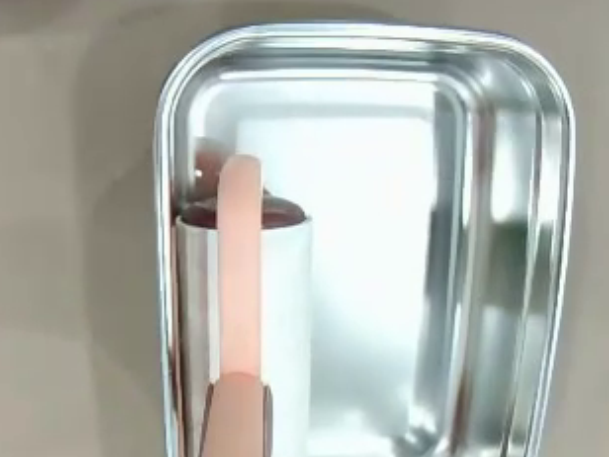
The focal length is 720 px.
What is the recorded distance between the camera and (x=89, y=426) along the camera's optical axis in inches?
10.20

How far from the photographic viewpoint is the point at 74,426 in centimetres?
25.8

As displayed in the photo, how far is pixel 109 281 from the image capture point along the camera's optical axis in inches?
9.84

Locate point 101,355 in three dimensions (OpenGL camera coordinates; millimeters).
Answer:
(-74, -46, -255)

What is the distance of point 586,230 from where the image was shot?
0.932 ft

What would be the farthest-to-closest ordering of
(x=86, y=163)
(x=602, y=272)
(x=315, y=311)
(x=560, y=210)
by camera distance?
(x=602, y=272), (x=315, y=311), (x=86, y=163), (x=560, y=210)

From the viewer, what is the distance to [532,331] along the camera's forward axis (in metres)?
0.235

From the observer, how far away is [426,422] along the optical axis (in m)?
0.283

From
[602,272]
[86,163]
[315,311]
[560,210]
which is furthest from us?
[602,272]

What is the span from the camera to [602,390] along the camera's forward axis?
303 mm

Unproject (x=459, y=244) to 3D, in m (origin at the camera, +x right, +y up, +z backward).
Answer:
(0.059, -0.005, -0.268)

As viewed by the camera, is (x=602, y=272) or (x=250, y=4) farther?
(x=602, y=272)

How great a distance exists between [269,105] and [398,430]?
13.8 centimetres

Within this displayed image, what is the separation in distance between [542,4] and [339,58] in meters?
0.088

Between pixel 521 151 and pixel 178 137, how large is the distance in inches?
4.48

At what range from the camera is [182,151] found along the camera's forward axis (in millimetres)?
206

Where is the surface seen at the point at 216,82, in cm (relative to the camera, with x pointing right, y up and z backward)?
(-2.9, 5.0, -23.8)

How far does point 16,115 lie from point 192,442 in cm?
12.5

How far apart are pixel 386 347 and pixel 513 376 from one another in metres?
0.052

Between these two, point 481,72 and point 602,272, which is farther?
point 602,272

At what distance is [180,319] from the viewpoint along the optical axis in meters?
0.209

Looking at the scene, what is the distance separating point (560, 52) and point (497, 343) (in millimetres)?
115

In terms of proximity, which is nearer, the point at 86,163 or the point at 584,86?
the point at 86,163
